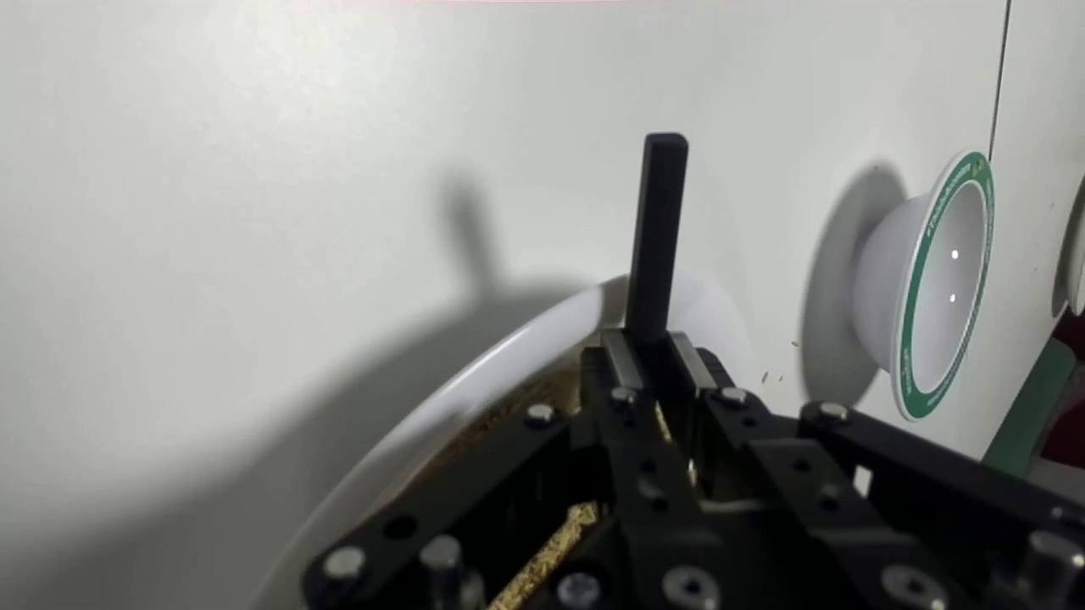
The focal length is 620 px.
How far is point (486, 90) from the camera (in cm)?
17.8
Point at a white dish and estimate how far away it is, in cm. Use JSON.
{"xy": [925, 255], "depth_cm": 32.3}
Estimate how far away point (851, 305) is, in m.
0.39
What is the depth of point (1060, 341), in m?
1.10
